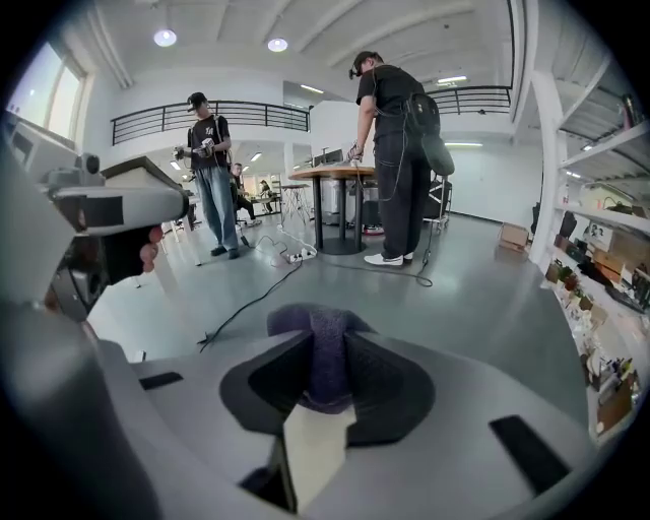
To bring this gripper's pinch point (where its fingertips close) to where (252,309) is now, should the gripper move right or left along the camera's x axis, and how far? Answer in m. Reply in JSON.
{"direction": "left", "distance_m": 0.401}

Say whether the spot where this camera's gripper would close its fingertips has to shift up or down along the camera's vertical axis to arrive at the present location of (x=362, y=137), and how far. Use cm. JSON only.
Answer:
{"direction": "up", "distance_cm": 89.1}

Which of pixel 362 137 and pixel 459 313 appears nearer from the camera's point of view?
pixel 459 313

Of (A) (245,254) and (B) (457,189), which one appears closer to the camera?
(A) (245,254)

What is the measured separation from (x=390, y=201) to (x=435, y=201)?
4.874 feet

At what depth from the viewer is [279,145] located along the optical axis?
430.4 centimetres

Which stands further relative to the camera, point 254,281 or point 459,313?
point 254,281

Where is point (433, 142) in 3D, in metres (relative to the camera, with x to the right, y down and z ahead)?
(0.636, -0.672, 0.677)

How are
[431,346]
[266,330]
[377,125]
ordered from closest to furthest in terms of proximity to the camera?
[431,346], [266,330], [377,125]

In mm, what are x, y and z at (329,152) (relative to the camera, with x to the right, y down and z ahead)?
(78, -2715, 3610)

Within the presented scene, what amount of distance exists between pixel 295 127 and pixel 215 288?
5.691m

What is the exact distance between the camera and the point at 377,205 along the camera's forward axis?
1.882 m

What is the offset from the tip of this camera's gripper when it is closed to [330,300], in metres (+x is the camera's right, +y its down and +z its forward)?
(0.029, 0.202, 0.736)

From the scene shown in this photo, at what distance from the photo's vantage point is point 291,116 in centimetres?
407.8

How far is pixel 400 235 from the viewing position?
1.017m

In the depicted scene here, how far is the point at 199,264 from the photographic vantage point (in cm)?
130.7

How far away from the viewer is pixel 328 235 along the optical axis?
210.1 cm

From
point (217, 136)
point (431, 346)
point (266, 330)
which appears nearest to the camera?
point (431, 346)

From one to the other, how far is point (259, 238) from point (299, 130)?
4519 mm

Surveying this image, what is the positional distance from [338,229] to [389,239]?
4.501 feet

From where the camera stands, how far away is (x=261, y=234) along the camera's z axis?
2319 millimetres

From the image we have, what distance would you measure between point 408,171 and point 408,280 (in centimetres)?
72.7

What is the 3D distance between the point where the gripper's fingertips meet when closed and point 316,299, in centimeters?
77.2

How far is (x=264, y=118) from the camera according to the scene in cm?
365.1

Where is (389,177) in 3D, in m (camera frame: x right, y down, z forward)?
(0.408, -0.506, 0.888)

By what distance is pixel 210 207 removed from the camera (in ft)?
4.561

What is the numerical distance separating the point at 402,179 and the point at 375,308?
0.801 meters
